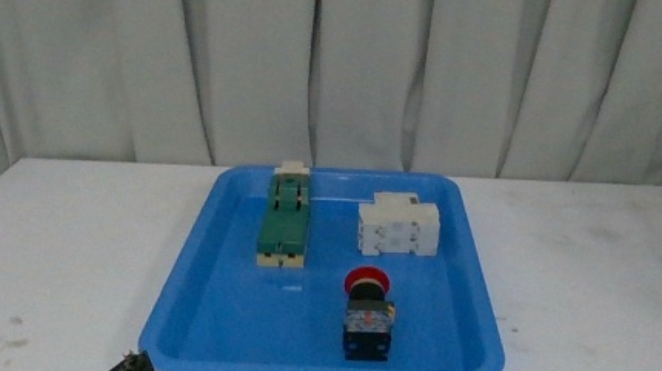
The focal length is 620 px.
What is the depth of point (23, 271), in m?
0.568
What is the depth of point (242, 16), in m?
0.639
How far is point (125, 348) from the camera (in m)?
0.485
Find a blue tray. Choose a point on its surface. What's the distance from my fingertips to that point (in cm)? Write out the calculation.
Where the fingertips would meet: at (392, 362), depth ≈ 10.2 cm
Blue tray: at (208, 317), depth ≈ 51.9 cm
Forward = object depth − fingertip depth = 51.9 − 10.2 = 41.7 cm
Right of the fingertips ≈ -11.8 cm
Down from the fingertips ≈ 5.0 cm
Straight-line distance = √(forward² + right² + down²) = √(41.7² + (-11.8)² + 5.0²) = 43.6 cm
